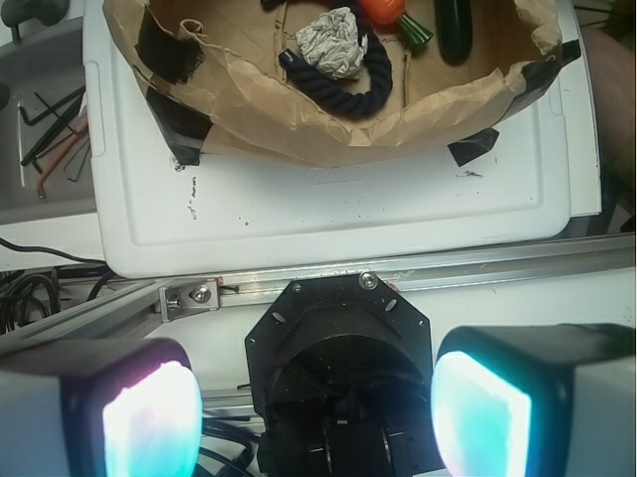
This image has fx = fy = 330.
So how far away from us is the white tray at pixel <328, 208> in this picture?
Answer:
around 274 millimeters
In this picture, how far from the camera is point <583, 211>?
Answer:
around 272 millimeters
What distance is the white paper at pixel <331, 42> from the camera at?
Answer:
around 250 millimeters
